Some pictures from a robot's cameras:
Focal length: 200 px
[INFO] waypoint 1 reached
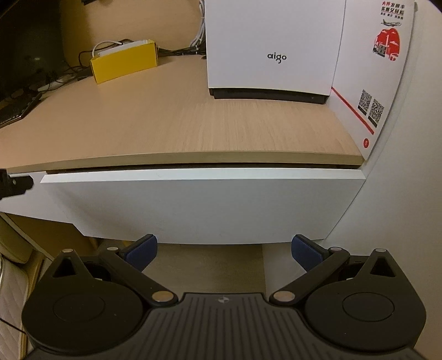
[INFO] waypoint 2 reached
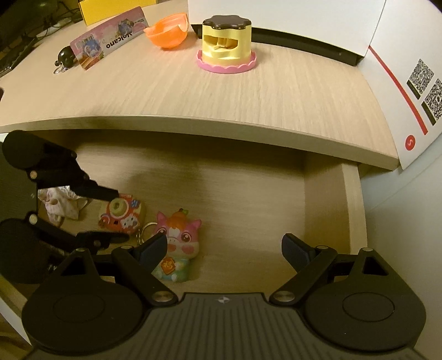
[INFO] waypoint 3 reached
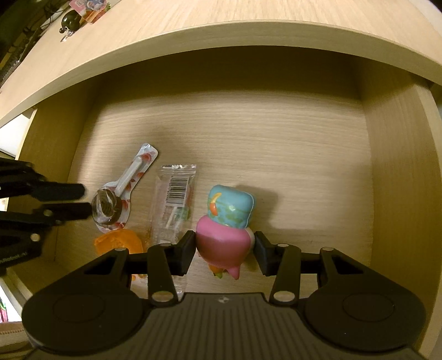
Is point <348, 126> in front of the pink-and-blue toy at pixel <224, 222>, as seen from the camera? No.
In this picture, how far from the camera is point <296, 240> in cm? 14.6 centimeters, roughly.
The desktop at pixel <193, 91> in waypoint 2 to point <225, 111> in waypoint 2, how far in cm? Close to 3.5 centimeters.
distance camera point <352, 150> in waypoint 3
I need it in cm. 14.8 centimeters, roughly.
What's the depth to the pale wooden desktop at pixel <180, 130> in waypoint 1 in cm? 26.8 centimeters.
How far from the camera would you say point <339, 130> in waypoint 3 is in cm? Looks like 15.2 centimeters.
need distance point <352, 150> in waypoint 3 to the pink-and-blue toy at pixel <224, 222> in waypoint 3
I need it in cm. It's about 12.2 centimeters.
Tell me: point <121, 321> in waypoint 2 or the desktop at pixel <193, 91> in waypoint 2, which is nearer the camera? Pretty sure it's point <121, 321> in waypoint 2.
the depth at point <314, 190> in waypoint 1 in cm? Somewhere near 24.4 centimeters.
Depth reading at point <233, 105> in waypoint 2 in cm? Looks like 15.5 centimeters.
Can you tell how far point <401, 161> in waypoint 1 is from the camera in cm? Around 16.1 centimeters.
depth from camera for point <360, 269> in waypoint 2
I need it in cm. The depth is 6.4 centimeters.
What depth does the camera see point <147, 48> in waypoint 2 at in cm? 19.3 centimeters or so.
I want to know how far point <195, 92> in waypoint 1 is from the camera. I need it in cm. Looks like 35.5 centimeters.
